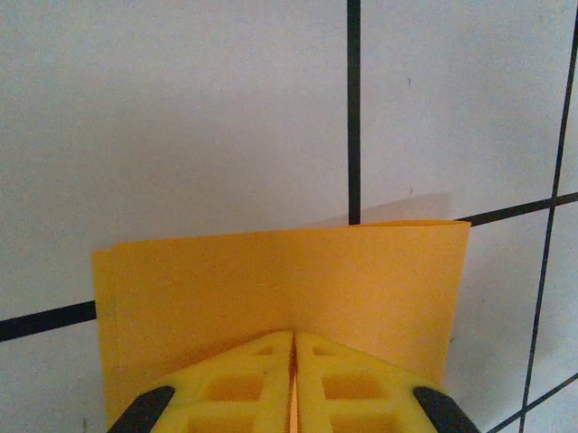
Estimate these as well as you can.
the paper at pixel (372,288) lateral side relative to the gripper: Right.
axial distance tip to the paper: 0.01 m.
